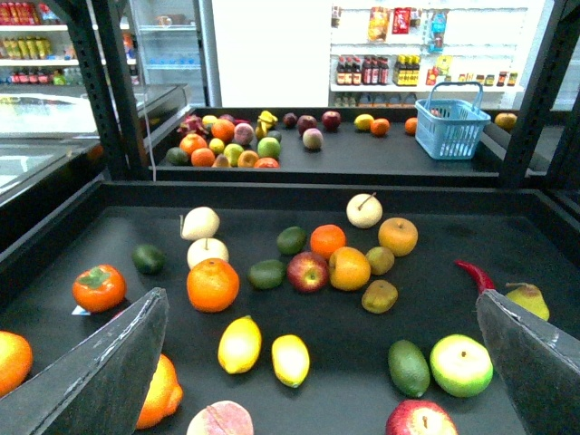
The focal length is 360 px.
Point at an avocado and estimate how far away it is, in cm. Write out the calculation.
Pixel: (408, 366)
Edges: (391, 377), (425, 360)
Span in pixels = √((425 - 391)² + (377 - 360)²) = 38 px
Physical span ≈ 5.5 cm
Distance = focal length × physical span / span in pixels = 360 × 5.5 / 38 = 52.1 cm
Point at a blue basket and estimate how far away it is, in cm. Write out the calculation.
Pixel: (451, 126)
Edges: (417, 120), (490, 120)
Span in pixels = 490 - 417 = 73 px
Physical span ≈ 28.9 cm
Distance = focal length × physical span / span in pixels = 360 × 28.9 / 73 = 142.5 cm
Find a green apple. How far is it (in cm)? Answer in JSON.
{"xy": [460, 364], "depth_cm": 49.8}
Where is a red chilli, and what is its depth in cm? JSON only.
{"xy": [476, 275], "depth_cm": 72.2}
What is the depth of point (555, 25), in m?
0.748
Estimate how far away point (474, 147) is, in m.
1.366
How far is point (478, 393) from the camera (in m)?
0.518
